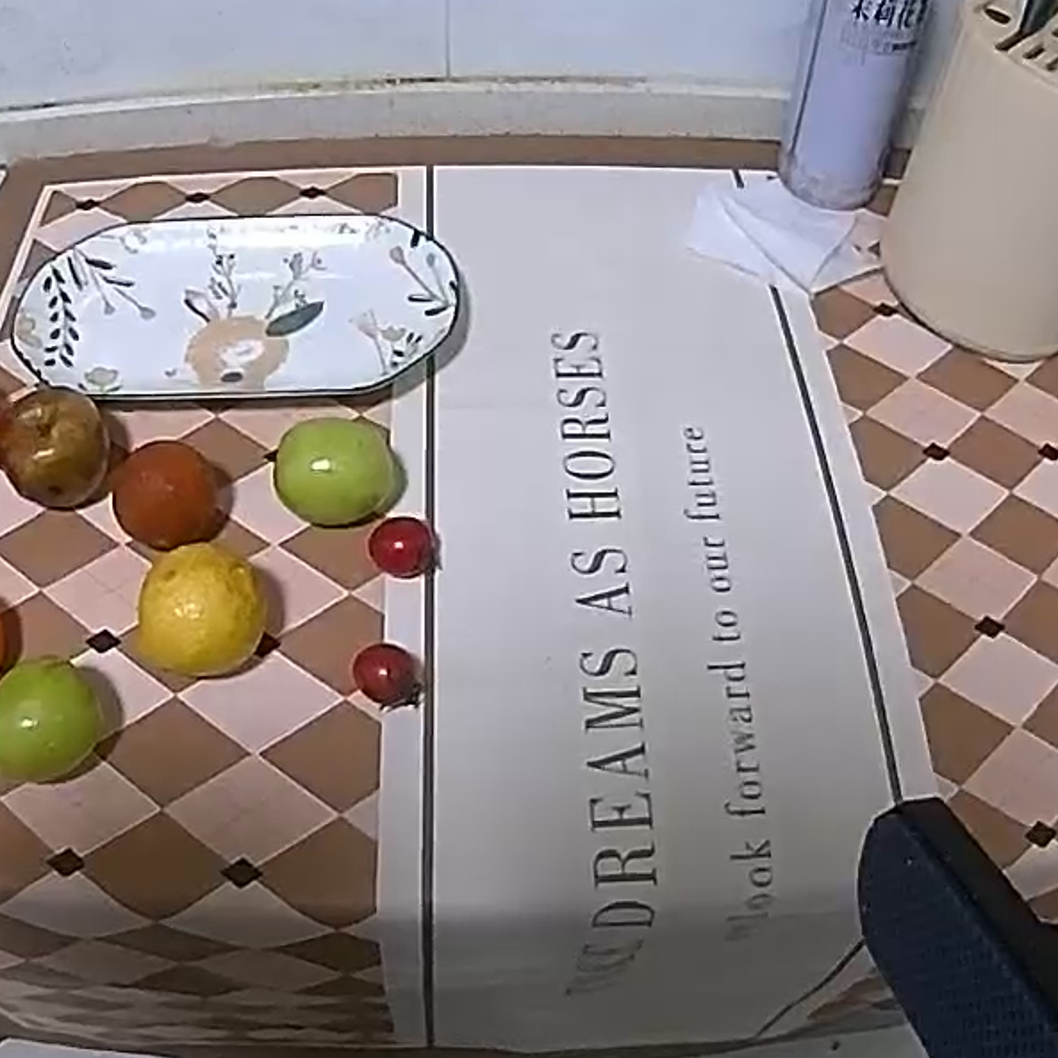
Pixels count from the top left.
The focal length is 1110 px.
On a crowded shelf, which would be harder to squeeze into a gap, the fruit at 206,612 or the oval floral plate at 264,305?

the oval floral plate

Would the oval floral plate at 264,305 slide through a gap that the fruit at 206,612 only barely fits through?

no

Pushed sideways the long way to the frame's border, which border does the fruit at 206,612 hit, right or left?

right

